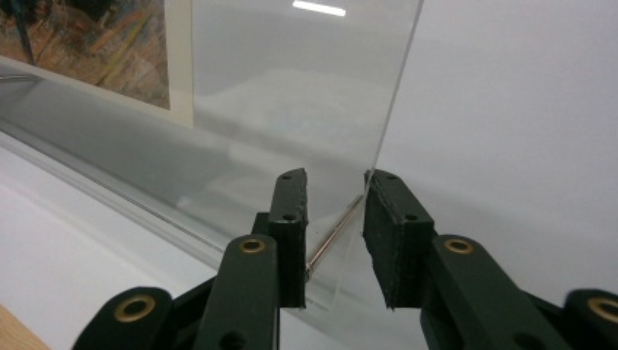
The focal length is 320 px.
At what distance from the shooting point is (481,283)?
2.30 inches

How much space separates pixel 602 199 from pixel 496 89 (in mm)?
92

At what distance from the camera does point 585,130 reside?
0.614 feet

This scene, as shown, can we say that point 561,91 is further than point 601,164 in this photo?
Yes

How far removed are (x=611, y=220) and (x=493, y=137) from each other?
0.07 m

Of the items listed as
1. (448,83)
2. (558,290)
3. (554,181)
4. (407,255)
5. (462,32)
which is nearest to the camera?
(407,255)

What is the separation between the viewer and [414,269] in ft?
0.25

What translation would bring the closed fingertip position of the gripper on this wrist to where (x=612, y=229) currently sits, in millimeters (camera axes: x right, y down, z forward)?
(137, 20, 38)

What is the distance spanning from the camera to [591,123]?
0.622ft

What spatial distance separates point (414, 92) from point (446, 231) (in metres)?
0.11

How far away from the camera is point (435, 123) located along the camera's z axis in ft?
0.66

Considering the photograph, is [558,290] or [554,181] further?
[554,181]

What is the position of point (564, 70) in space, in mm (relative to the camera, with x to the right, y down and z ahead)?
(179, -73, 219)

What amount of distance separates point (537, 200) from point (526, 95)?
8.4 cm

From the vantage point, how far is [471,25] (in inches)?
10.33

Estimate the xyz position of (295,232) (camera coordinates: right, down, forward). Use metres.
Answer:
(-0.003, 0.014, 0.076)

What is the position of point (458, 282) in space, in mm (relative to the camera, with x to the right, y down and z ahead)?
(28, 20, 59)

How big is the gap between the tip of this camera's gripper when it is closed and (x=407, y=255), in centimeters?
4.2

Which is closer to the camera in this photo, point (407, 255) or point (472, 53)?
point (407, 255)

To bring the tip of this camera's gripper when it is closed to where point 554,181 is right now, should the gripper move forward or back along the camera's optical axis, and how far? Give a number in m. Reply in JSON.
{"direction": "forward", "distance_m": 0.056}

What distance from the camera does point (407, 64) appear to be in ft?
0.79

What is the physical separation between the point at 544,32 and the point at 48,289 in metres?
0.39

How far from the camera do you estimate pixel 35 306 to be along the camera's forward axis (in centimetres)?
18.0

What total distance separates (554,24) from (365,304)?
270mm

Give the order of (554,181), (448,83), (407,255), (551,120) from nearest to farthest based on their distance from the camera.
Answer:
(407,255), (554,181), (551,120), (448,83)

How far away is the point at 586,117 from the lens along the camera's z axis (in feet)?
0.63

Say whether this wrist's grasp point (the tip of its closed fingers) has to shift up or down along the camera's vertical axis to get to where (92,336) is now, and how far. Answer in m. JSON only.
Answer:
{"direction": "down", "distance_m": 0.019}
